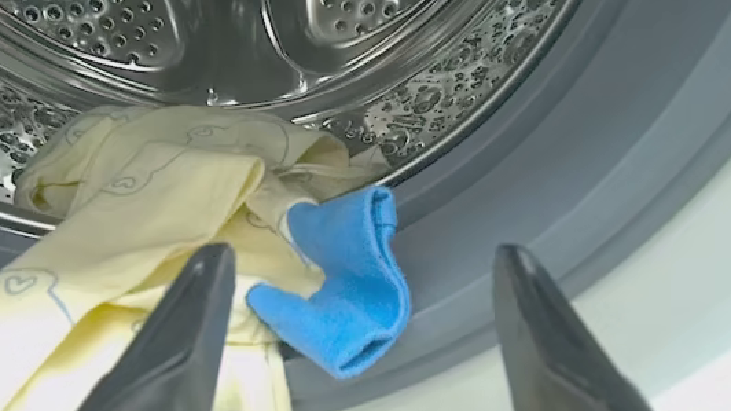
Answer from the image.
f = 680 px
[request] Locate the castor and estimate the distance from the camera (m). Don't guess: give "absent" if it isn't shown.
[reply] absent
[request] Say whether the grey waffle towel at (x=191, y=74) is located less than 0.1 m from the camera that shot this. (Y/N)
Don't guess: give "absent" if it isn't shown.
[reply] absent
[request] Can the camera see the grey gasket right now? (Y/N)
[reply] Y
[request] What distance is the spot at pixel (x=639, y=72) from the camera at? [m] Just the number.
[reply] 0.170
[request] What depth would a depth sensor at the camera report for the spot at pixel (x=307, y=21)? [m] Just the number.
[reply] 0.496
